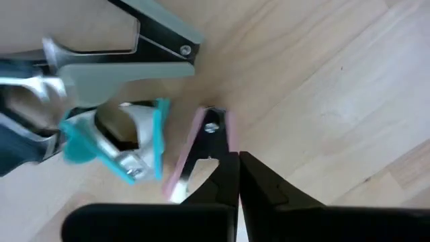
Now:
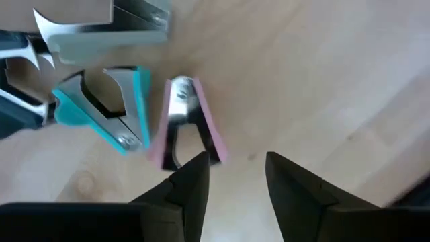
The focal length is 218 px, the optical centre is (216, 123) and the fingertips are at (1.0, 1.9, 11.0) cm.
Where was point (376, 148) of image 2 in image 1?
[390, 191]
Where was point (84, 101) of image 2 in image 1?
[96, 136]
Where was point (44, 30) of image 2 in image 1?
[57, 60]
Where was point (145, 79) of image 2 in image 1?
[164, 111]
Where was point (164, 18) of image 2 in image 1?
[193, 50]
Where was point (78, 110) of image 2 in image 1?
[88, 144]
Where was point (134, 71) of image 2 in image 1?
[154, 108]
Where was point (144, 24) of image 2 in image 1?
[170, 55]
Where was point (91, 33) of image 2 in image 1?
[111, 64]
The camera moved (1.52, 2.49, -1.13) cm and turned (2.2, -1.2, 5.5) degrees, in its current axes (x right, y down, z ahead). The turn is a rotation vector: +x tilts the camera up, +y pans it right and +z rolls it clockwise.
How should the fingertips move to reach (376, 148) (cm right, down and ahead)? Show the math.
Same point in image 1: (390, 191)
Lens distortion: small
Without the rotation = (390, 191) rotated by (-2.2, 1.2, -5.5) degrees = (406, 184)
Parallax in y = 184 - 148 = 36 px
Pixels from centre = 184 - 123 = 61 px
Depth = (focal length * move down - pixels from centre * move ahead) / parallax = (218 * 2.49 - 61 * (-1.13)) / 36 = (542.82 - (-68.93)) / 36 = 611.75 / 36 = 17.0 cm
Right of the camera = (x - centre x) * depth / focal length = (376 - 216) * 17.0 / 218 = 12.5 cm
Down from the camera = (y - centre y) * depth / focal length = (148 - 123) * 17.0 / 218 = 1.9 cm
From the fingertips = (right, down, depth) - fingertips = (12.5, 1.9, 17.0) - (1.0, 1.9, 11.0) = (11.5, 0.0, 6.0) cm
If I closed now, would that point be between the fingertips? no
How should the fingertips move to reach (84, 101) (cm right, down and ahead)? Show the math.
Same point in image 1: (96, 136)
Lens distortion: small
Without the rotation = (96, 136) rotated by (-2.2, 1.2, -5.5) degrees = (104, 155)
Parallax in y = 155 - 101 = 54 px
Pixels from centre = 155 - 123 = 32 px
Depth = (focal length * move down - pixels from centre * move ahead) / parallax = (218 * 2.49 - 32 * (-1.13)) / 54 = (542.82 - (-36.16)) / 54 = 578.98 / 54 = 10.7 cm
Right of the camera = (x - centre x) * depth / focal length = (84 - 216) * 10.7 / 218 = -6.5 cm
Down from the camera = (y - centre y) * depth / focal length = (101 - 123) * 10.7 / 218 = -1.1 cm
From the fingertips = (right, down, depth) - fingertips = (-6.5, -1.1, 10.7) - (1.0, 1.9, 11.0) = (-7.5, -3.0, -0.3) cm
If I closed now, would that point be between the fingertips? no
